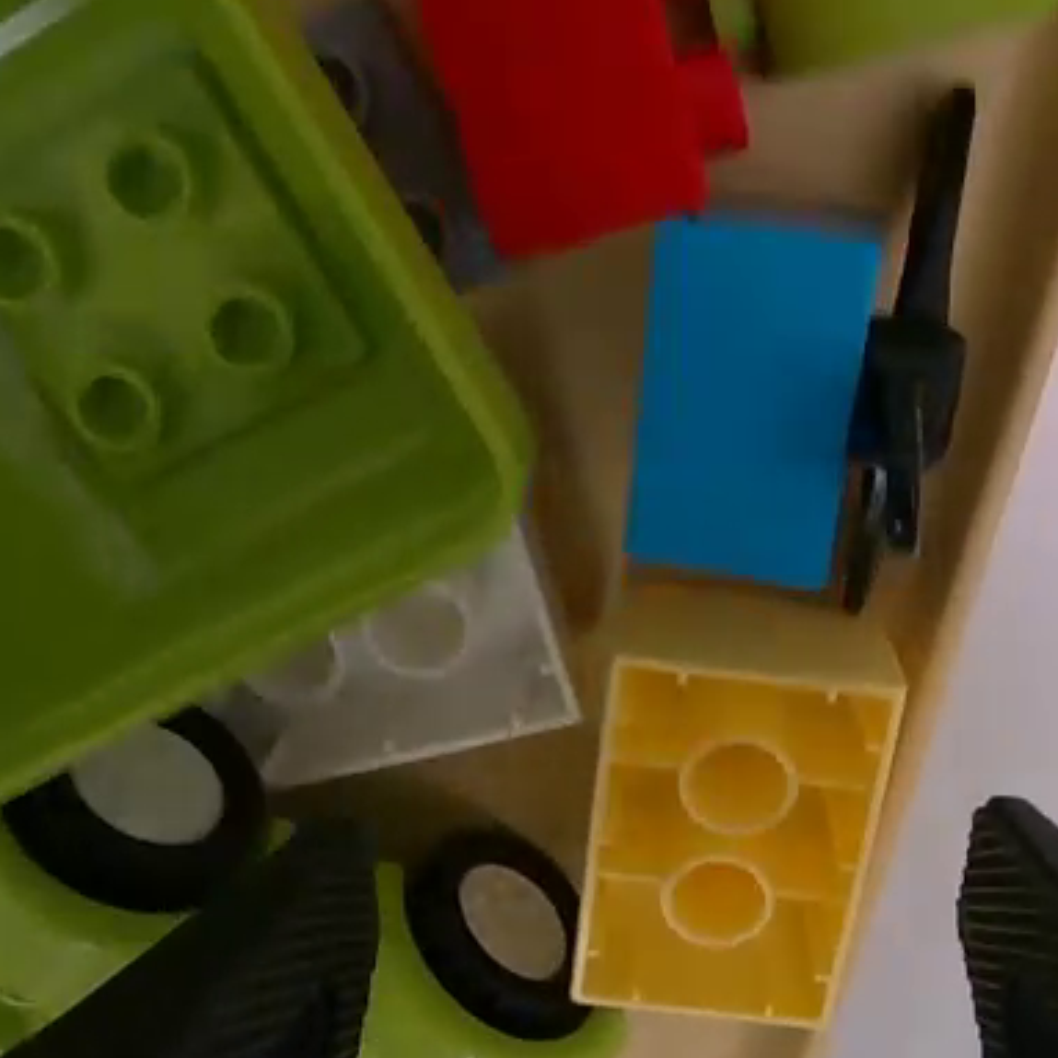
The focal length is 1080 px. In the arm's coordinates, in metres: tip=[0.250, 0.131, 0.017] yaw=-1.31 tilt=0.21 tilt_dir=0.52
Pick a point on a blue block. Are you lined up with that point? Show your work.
Blue block: at (758, 396)
Spot straight below the gripper: (684, 728)
Offset right in the picture: about 0.007 m
Offset up in the picture: about 0.039 m
Picture right, in the arm's axes = (cos(yaw), sin(yaw)) = (cos(-1.31), sin(-1.31)) = (0.258, -0.966)
Picture up, in the arm's axes = (-sin(yaw), cos(yaw)) = (0.966, 0.258)
Move = offset right * picture right + offset up * picture up = 0.007 * (0.258, -0.966) + 0.039 * (0.966, 0.258) = (0.039, 0.003) m
Goal = tip + move = (0.250, 0.131) + (0.039, 0.003) = (0.289, 0.134) m
Length of the move = sqrt(0.039^2 + 0.003^2) = 0.039 m
Lined up (within 0.02 m)? 0.039 >= 0.02, so no
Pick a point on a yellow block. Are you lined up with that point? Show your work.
Yellow block: at (741, 849)
Spot straight below the gripper: (684, 728)
Offset right in the picture: about 0.006 m
Offset up in the picture: about -0.015 m
Picture right, in the arm's axes = (cos(yaw), sin(yaw)) = (cos(-1.31), sin(-1.31)) = (0.258, -0.966)
Picture up, in the arm's axes = (-sin(yaw), cos(yaw)) = (0.966, 0.258)
Move = offset right * picture right + offset up * picture up = 0.006 * (0.258, -0.966) + (-0.015) * (0.966, 0.258) = (-0.013, -0.010) m
Goal = tip + move = (0.250, 0.131) + (-0.013, -0.010) = (0.237, 0.121) m
Length of the move = sqrt((-0.013)^2 + (-0.010)^2) = 0.016 m
Lined up (within 0.02 m)? 0.016 < 0.02, so yes
